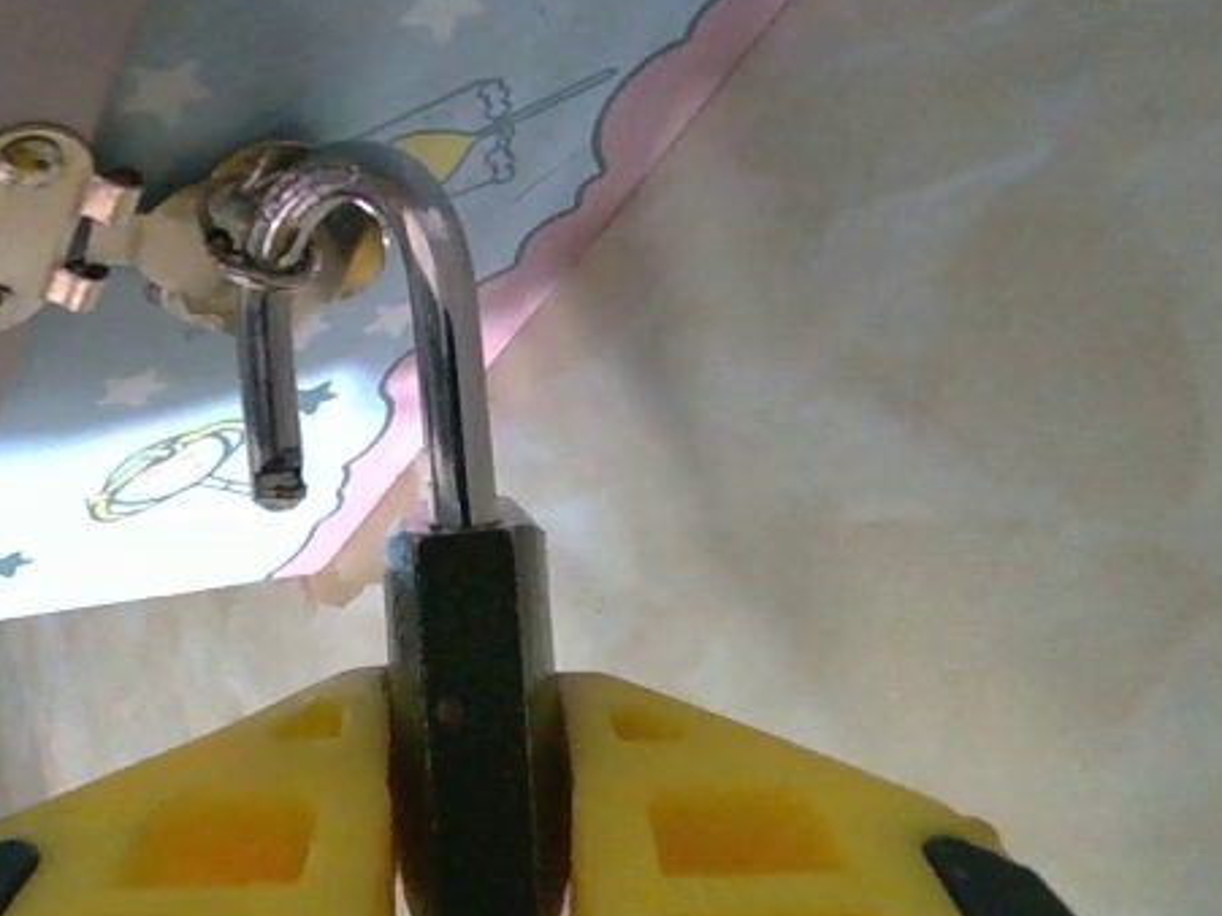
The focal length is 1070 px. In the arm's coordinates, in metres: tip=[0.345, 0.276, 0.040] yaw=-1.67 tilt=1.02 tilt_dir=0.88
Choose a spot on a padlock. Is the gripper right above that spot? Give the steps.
Padlock: pixel (467, 613)
Where the gripper would land: (696, 673)
Gap right in the picture ≈ 0.012 m (as if seen from straight overhead; perspective puts the point's pixel left of the landing spot)
Gap up in the picture ≈ 0.013 m
Picture right, in the arm's axes = (cos(yaw), sin(yaw)) = (cos(-1.67), sin(-1.67)) = (-0.099, -0.995)
Picture up, in the arm's axes = (-sin(yaw), cos(yaw)) = (0.995, -0.099)
Move = gap right × picture right + gap up × picture up = 0.012 × (-0.099, -0.995) + 0.013 × (0.995, -0.099) = (0.012, -0.013) m
Target = tip + move = (0.345, 0.276) + (0.012, -0.013) = (0.357, 0.263) m
Length of the move = √(0.012² + (-0.013)²) = 0.018 m
Lined up (within 0.02 m)? 0.018 < 0.02, so yes
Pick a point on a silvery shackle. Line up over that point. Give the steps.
Silvery shackle: pixel (440, 302)
Where the gripper would land: (696, 673)
Gap right in the picture ≈ 0.007 m (as if seen from straight overhead; perspective puts the point's pixel left of the landing spot)
Gap up in the picture ≈ 0.037 m
Picture right, in the arm's axes = (cos(yaw), sin(yaw)) = (cos(-1.67), sin(-1.67)) = (-0.099, -0.995)
Picture up, in the arm's axes = (-sin(yaw), cos(yaw)) = (0.995, -0.099)
Move = gap right × picture right + gap up × picture up = 0.007 × (-0.099, -0.995) + 0.037 × (0.995, -0.099) = (0.036, -0.011) m
Target = tip + move = (0.345, 0.276) + (0.036, -0.011) = (0.381, 0.265) m
Length of the move = √(0.036² + (-0.011)²) = 0.038 m
Lined up to begin with (within 0.02 m)? 0.038 ≥ 0.02, so no
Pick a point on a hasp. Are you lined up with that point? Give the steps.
Hasp: pixel (14, 231)
Where the gripper would land: (696, 673)
Gap right in the picture ≈ -0.010 m
Gap up in the picture ≈ 0.042 m
Picture right, in the arm's axes = (cos(yaw), sin(yaw)) = (cos(-1.67), sin(-1.67)) = (-0.099, -0.995)
Picture up, in the arm's axes = (-sin(yaw), cos(yaw)) = (0.995, -0.099)
Move = gap right × picture right + gap up × picture up = -0.010 × (-0.099, -0.995) + 0.042 × (0.995, -0.099) = (0.043, 0.006) m
Target = tip + move = (0.345, 0.276) + (0.043, 0.006) = (0.388, 0.282) m
Length of the move = √(0.043² + 0.006²) = 0.043 m
Lined up (within 0.02 m)? 0.043 ≥ 0.02, so no
